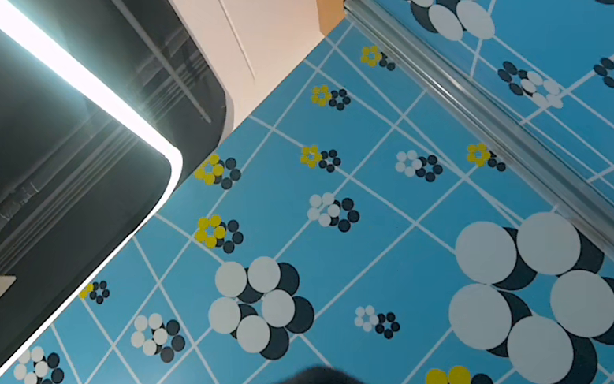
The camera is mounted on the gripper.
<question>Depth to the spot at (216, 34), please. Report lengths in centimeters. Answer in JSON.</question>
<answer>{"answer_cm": 262.0}</answer>
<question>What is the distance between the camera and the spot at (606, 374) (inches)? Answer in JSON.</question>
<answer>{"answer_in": 27.9}</answer>
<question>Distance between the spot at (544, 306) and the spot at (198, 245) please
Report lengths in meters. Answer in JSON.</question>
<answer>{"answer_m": 0.471}</answer>
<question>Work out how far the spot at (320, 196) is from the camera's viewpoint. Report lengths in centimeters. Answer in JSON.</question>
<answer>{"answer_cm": 77.5}</answer>
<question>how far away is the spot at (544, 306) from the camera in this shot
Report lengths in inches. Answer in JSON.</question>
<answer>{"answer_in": 28.7}</answer>
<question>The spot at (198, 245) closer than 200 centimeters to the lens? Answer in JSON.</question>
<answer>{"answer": true}</answer>
